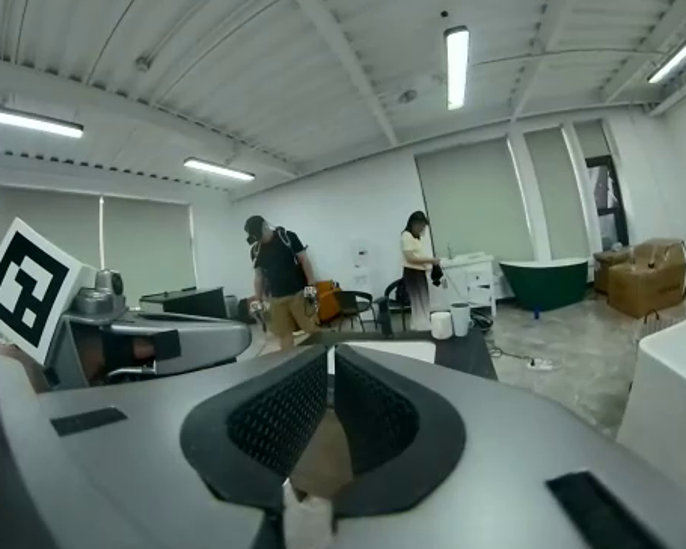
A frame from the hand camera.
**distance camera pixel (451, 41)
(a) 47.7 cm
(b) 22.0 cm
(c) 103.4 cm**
c

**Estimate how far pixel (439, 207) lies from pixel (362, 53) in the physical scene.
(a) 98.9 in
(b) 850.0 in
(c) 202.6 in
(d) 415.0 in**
a

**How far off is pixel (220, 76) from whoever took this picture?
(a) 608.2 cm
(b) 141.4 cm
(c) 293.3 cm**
b

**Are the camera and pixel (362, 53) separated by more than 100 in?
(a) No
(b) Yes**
a

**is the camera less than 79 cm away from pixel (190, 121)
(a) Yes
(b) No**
b

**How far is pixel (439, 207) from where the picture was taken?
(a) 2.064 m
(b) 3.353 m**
b

